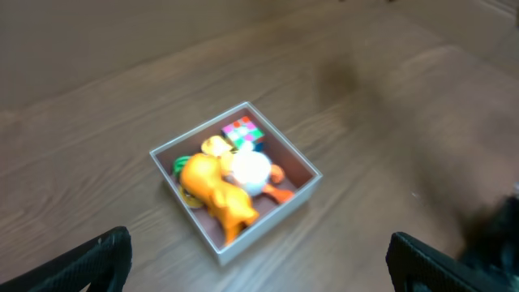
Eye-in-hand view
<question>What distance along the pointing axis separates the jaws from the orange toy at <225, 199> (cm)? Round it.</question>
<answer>24 cm.</answer>
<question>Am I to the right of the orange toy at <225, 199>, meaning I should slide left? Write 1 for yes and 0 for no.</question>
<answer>1</answer>
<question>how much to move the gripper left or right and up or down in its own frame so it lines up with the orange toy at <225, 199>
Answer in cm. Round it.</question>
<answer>Left 5 cm, then down 16 cm.</answer>
